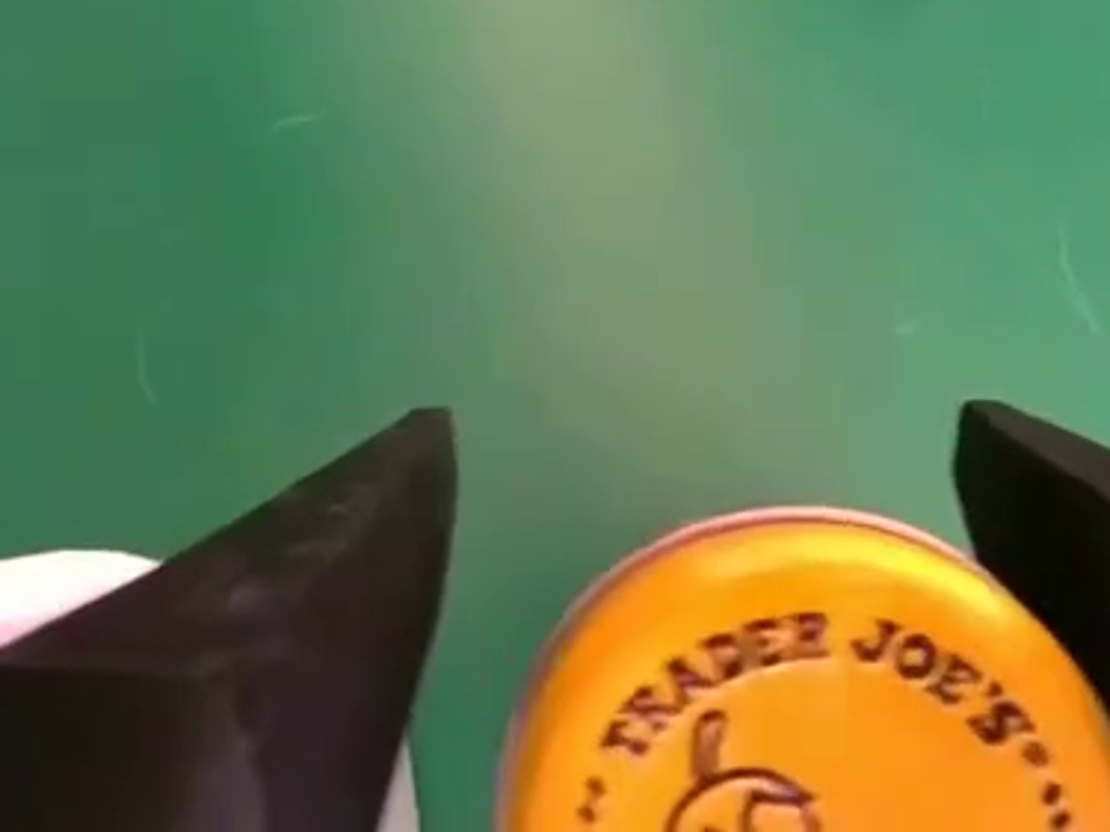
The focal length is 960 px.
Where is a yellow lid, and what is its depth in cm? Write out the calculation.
Location: (803, 682)
Endpoints: (540, 672), (1078, 672)
Span in the image = 1078 - 540 = 538 px
Actual span ≈ 4.1 cm
Depth = focal length * actual span / span in the image = 960 * 4.1 / 538 = 7.3 cm
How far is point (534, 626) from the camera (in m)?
0.171
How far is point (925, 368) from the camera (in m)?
0.184
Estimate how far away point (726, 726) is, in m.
0.070
